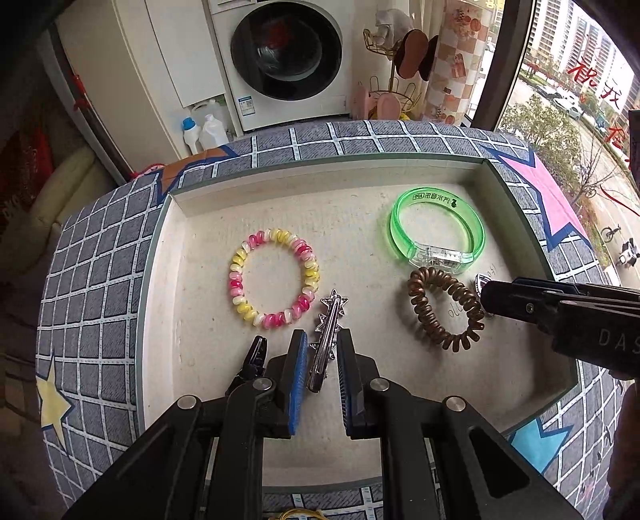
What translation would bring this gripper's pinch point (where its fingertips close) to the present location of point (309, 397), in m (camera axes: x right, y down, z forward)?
(-0.008, 0.039, 0.004)

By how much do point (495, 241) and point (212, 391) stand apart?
24.6cm

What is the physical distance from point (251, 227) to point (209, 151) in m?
0.136

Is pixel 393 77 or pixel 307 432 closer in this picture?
pixel 307 432

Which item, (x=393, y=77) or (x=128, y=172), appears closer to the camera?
(x=128, y=172)

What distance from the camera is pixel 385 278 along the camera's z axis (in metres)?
0.164

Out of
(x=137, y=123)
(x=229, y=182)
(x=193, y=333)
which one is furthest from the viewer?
(x=137, y=123)

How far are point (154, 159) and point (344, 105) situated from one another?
96.9cm

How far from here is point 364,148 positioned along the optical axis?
228 mm

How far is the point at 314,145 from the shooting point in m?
0.231

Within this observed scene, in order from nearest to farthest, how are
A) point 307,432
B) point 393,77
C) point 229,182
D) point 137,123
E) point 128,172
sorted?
1. point 307,432
2. point 229,182
3. point 137,123
4. point 128,172
5. point 393,77

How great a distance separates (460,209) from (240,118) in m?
1.265

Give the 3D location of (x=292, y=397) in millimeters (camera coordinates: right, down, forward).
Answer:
(-10, 39, 70)

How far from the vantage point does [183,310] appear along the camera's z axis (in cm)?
16.2

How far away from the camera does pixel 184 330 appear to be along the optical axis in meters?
0.156

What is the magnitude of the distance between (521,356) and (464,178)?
6.58 inches

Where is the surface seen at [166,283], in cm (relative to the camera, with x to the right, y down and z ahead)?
(-12.0, 0.7, 16.2)

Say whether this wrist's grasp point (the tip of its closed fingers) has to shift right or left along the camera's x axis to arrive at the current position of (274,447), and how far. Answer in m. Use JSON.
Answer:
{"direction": "left", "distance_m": 0.029}

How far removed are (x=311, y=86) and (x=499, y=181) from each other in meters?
0.994

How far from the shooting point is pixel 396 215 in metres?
0.170

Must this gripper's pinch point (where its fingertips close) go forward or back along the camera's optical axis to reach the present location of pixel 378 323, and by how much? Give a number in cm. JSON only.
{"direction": "forward", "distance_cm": 2.1}

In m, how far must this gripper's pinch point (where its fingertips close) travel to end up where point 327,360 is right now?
0.018

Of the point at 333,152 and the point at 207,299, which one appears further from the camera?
the point at 333,152

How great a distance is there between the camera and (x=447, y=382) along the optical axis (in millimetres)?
132

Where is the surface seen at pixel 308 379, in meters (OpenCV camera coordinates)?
(-0.008, 0.061, 0.135)

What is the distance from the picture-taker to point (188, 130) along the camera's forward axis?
0.889 m

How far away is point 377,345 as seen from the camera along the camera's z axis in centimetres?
14.5
